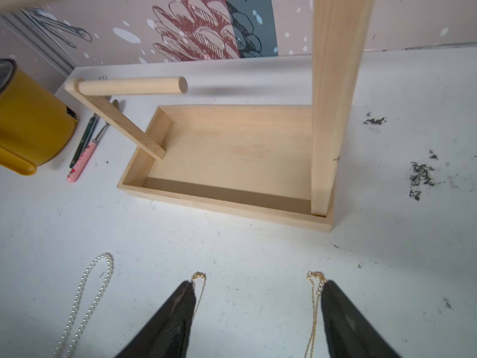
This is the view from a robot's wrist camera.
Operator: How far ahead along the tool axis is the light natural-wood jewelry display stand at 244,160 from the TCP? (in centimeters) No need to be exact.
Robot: 22 centimeters
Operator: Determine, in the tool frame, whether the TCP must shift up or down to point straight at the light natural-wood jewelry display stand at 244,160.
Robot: down
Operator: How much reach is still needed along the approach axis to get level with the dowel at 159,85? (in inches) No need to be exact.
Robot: 6 inches
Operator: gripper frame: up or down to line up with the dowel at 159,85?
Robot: up
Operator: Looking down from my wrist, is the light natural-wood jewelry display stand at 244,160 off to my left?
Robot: yep
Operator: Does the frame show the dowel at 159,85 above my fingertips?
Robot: yep
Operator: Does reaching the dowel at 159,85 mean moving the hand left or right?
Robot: left
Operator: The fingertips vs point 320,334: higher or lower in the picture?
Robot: higher
